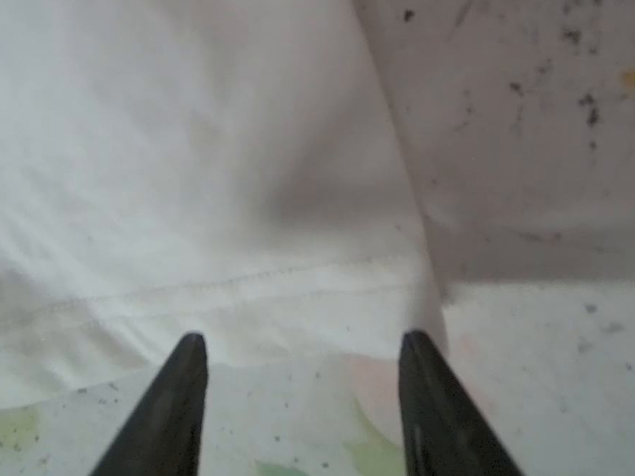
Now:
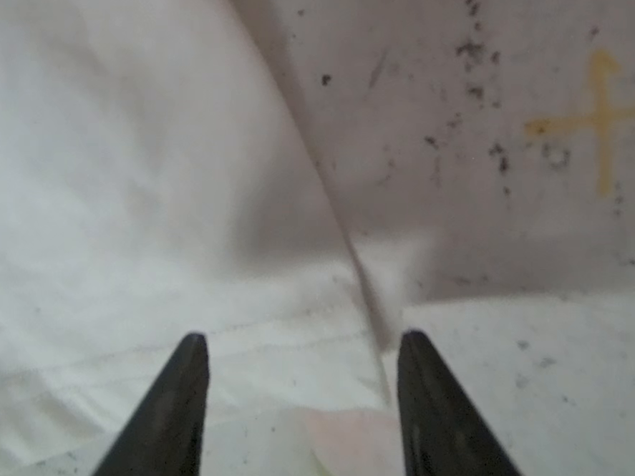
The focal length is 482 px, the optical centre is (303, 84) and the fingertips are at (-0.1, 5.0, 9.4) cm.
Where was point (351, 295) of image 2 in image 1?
[415, 245]
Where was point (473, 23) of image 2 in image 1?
out of view
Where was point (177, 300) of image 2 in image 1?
[232, 239]
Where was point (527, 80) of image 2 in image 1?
[631, 26]
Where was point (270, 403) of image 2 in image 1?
[320, 347]
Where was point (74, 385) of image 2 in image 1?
[121, 316]
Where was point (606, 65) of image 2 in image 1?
out of view
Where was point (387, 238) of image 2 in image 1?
[458, 188]
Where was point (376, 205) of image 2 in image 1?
[449, 153]
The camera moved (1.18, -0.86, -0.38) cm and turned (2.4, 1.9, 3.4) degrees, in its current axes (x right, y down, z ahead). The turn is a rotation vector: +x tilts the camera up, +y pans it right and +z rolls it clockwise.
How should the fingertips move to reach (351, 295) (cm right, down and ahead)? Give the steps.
In image 1: (415, 245)
Lens distortion: small
Corrected for the turn = (415, 245) rotated by (-2.4, -1.9, -3.4) degrees = (410, 260)
Shift in x = 410 - 351 = 59 px
Pixels from centre = 410 - 303 = 107 px
Depth = (focal length * move right - pixels from centre * move ahead) / shift = (482 * 1.18 - 107 * (-0.38)) / 59 = (568.76 - (-40.66)) / 59 = 609.42 / 59 = 10.3 cm
Right of the camera ≈ 1.0 cm
Down from the camera ≈ 4.2 cm
From the fingertips = (right, down, depth) - fingertips = (1.0, 4.2, 10.3) - (-0.1, 5.0, 9.4) = (1.1, -0.8, 0.9) cm
Between the fingers? maybe
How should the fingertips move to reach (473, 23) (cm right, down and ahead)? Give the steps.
In image 1: out of view, so can't triangulate
Estimated depth ≈ 8.8 cm
Right of the camera = (x - centre x) * depth / focal length = (473 - 303) * 8.8 / 482 = 3.1 cm
Down from the camera = (y - centre y) * depth / focal length = (23 - 84) * 8.8 / 482 = -1.1 cm
From the fingertips = (right, down, depth) - fingertips = (3.1, -1.1, 8.8) - (-0.1, 5.0, 9.4) = (3.2, -6.1, -0.6) cm
Between the fingers? no
